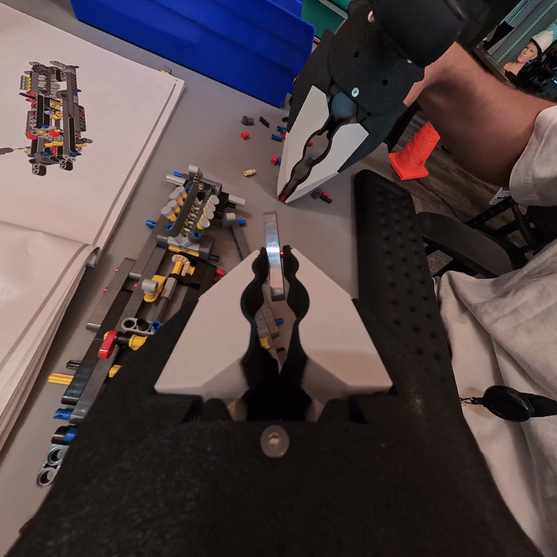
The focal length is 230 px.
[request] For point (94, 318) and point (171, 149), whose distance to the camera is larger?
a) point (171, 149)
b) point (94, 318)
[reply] a) point (171, 149)
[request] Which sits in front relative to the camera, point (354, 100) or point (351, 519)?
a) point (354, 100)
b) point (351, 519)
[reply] b) point (351, 519)
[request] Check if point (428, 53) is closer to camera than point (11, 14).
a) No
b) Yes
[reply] b) Yes
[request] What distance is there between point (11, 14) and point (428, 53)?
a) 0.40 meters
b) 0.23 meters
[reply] a) 0.40 meters
